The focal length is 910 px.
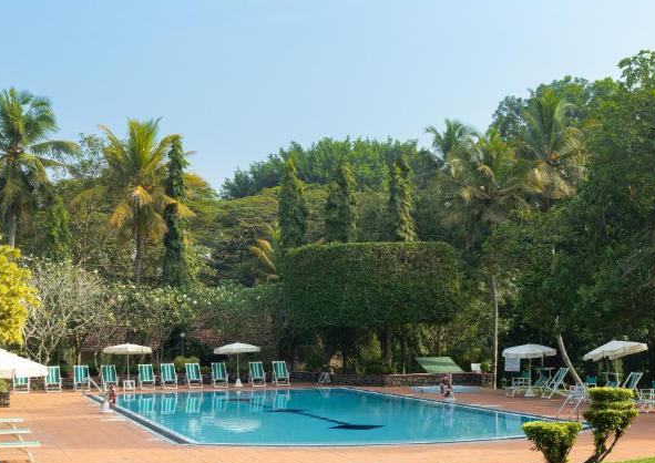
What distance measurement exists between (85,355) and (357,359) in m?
11.0

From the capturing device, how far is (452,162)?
111ft

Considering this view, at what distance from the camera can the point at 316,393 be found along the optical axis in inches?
1160

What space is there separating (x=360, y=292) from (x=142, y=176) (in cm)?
1176

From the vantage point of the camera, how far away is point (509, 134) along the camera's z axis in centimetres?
5180

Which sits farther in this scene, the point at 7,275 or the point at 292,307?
the point at 292,307

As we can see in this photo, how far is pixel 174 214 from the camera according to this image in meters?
37.1

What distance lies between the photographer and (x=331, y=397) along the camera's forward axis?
28394 mm

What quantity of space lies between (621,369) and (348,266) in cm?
1017

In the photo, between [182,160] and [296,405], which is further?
[182,160]

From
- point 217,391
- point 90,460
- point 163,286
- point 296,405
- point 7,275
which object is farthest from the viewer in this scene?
point 163,286

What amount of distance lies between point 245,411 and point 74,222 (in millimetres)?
20667

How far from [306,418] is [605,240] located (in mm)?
8821

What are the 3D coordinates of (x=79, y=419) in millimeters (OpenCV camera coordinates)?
(-5353, 4085, 20279)

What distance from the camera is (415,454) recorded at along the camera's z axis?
14.0 meters

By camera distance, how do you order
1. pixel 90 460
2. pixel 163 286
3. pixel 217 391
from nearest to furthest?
pixel 90 460 → pixel 217 391 → pixel 163 286

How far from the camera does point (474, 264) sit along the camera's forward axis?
32.7m

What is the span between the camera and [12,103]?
120 ft

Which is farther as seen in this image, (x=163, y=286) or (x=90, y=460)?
(x=163, y=286)

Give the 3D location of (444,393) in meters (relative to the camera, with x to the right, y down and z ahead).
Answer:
(3.38, 4.68, 25.99)

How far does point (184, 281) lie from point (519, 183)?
13.7m

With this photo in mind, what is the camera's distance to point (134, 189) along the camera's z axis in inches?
1468

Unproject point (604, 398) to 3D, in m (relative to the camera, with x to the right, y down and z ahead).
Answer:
(2.77, 1.67, 8.87)
